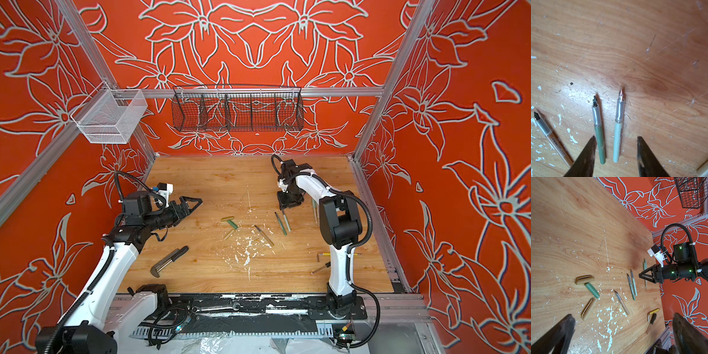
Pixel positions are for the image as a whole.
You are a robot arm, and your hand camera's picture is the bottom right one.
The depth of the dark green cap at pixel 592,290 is 307 mm.
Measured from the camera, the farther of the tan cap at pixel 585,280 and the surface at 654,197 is the surface at 654,197.
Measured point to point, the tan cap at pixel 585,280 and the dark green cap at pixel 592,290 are 38 mm apart.
